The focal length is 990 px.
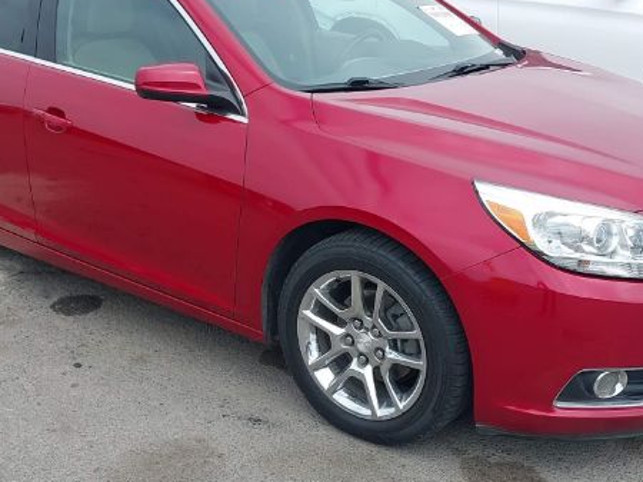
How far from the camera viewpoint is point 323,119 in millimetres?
3342

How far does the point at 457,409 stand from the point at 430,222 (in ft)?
2.04

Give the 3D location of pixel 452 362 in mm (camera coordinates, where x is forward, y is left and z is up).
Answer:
(3060, -405, -376)

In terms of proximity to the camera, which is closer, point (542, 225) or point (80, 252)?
point (542, 225)

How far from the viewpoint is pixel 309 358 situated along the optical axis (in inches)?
136

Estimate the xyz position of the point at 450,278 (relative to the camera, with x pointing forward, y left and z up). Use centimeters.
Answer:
(298, -39, -11)

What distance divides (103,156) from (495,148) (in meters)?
1.56

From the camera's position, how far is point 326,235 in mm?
3357

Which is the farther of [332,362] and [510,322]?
[332,362]

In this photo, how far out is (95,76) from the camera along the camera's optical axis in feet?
12.8

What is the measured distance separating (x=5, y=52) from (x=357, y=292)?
204 cm

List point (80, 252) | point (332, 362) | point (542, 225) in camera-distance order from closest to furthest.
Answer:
point (542, 225), point (332, 362), point (80, 252)

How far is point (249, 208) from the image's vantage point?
3422 mm

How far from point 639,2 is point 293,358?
4.44m

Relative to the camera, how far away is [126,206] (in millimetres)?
3822

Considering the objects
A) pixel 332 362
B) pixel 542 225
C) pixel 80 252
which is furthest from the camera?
pixel 80 252

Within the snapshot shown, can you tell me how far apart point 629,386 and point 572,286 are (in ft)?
1.34

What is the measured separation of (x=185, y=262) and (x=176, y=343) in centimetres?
58

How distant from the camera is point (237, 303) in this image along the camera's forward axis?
11.8 ft

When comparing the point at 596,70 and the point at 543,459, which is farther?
the point at 596,70

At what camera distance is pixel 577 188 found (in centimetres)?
297

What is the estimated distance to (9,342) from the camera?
4.14 m

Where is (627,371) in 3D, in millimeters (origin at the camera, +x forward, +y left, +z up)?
(2983, -925, -392)
